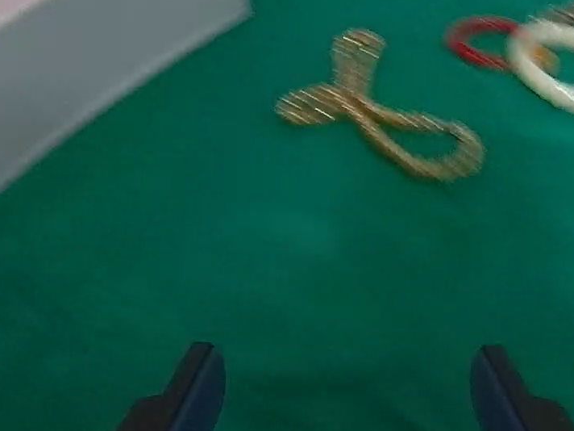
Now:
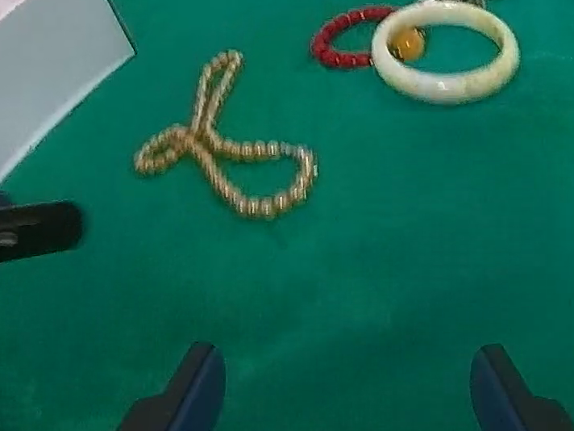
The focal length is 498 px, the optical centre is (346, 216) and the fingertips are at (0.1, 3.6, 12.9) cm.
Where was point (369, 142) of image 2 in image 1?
[520, 132]
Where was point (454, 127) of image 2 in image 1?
out of view
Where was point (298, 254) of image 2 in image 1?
[472, 218]
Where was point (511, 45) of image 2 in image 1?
out of view
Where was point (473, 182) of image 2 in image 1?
out of view
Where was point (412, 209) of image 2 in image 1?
[567, 191]
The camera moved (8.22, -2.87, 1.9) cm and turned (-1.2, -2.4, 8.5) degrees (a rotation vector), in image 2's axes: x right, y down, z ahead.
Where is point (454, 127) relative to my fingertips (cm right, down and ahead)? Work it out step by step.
In image 1: out of view, so can't triangulate
Depth ≈ 21.4 cm
Right of the camera ≈ 4.8 cm
Down from the camera ≈ -3.9 cm
Offset = (right, down, depth) - fingertips = (4.8, -3.9, 21.4) - (0.1, 3.6, 12.9) = (4.7, -7.5, 8.5) cm
Between the fingers? no
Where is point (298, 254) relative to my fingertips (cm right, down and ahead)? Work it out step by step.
In image 1: (472, 218)
Lens distortion: small
With the camera's turn undone = (472, 218) rotated by (1.2, 2.4, -8.5) degrees = (493, 187)
Disparity in x = 493 - 298 = 195 px
Pixels from centre = 493 - 346 = 147 px
Depth = (focal length · move right - pixels from centre · move ahead) / disparity = (498 · 8.22 - 147 · 1.9) / 195 = (4093.56 - 279.3) / 195 = 3814.26 / 195 = 19.6 cm
Right of the camera = (x - centre x) · depth / focal length = (298 - 346) · 19.6 / 498 = -1.9 cm
Down from the camera = (y - centre y) · depth / focal length = (254 - 216) · 19.6 / 498 = 1.5 cm
Offset = (right, down, depth) - fingertips = (-1.9, 1.5, 19.6) - (0.1, 3.6, 12.9) = (-2.0, -2.1, 6.7) cm
Between the fingers? no
